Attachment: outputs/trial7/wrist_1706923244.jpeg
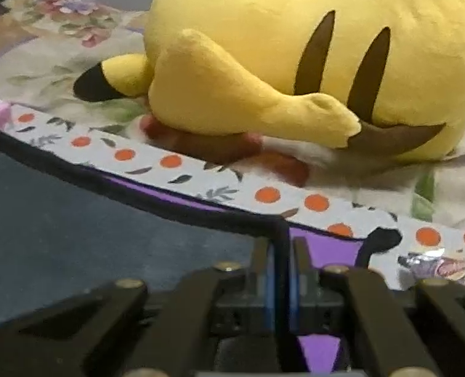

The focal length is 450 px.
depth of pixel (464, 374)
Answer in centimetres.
6.1

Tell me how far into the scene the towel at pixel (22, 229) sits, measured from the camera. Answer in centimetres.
17.4

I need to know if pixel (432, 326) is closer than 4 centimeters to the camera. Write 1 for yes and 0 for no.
0

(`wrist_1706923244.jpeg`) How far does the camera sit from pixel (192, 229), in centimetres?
16.7

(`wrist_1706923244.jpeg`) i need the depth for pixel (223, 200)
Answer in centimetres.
38.2

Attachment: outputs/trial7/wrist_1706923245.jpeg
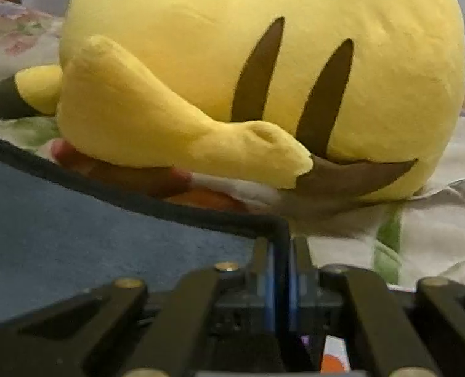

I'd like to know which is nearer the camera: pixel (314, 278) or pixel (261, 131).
pixel (314, 278)

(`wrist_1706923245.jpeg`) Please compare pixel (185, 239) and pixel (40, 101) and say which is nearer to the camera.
pixel (185, 239)

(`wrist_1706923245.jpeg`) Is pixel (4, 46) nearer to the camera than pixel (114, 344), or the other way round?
pixel (114, 344)

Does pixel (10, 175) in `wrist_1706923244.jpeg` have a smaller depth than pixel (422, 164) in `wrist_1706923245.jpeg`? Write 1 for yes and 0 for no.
1

